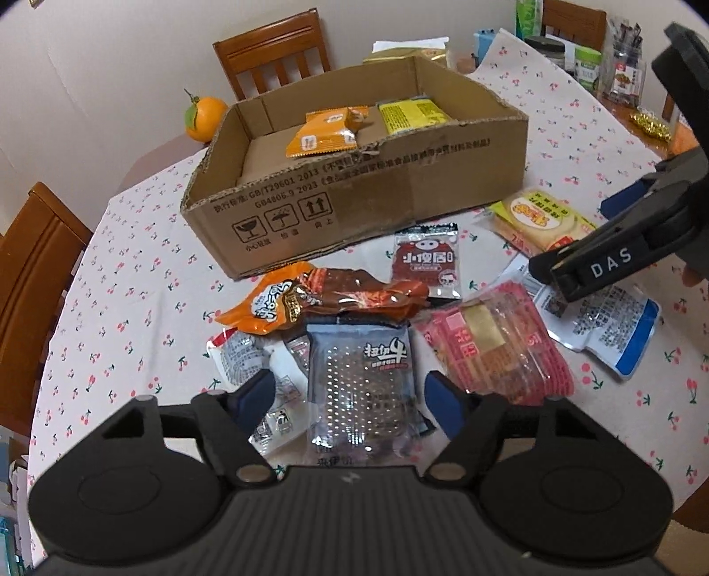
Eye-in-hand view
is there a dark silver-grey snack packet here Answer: yep
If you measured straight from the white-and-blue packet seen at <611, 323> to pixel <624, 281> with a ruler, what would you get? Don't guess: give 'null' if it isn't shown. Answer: ~41 mm
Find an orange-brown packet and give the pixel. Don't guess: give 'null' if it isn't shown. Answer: <319, 296>
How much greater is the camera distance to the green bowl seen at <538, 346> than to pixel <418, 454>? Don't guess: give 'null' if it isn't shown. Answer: null
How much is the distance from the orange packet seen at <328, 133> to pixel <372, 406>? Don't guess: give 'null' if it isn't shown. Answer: ~257 mm
